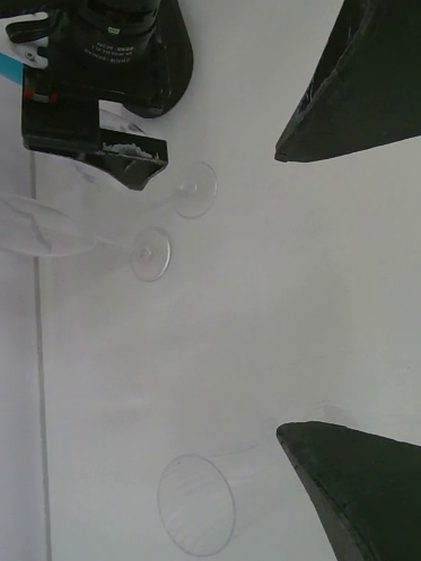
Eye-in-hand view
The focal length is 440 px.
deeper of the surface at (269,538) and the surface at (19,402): the surface at (19,402)
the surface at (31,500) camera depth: 25 inches
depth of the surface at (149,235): 22 inches
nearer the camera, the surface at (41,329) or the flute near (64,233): the flute near (64,233)
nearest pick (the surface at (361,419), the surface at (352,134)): the surface at (352,134)
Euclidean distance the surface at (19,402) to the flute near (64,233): 14 inches
